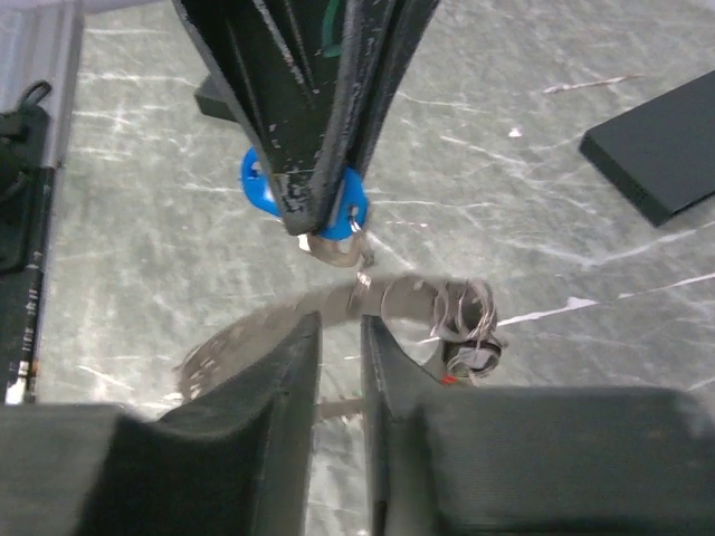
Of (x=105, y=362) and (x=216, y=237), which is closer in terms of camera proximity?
(x=105, y=362)

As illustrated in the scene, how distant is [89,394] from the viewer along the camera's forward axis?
36.4cm

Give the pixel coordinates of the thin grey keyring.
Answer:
(247,327)

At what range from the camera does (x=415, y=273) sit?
39.3 centimetres

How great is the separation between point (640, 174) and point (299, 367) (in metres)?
0.396

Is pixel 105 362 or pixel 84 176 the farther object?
pixel 84 176

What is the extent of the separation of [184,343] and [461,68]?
0.383 metres

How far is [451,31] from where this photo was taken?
53.4cm

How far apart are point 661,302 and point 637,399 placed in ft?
1.295

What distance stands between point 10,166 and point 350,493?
0.411 m

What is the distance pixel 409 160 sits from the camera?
44.9cm

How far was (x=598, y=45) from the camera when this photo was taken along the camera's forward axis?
0.507m

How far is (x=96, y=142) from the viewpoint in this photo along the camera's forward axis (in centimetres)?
49.0

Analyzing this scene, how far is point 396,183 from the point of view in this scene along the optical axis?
438mm

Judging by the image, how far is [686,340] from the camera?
0.351 metres

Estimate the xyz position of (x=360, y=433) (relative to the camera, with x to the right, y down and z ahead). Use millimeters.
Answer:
(2, 115, 336)

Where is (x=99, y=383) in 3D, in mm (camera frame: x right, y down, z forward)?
(-195, 88, 367)

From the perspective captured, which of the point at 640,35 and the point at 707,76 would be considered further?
the point at 640,35
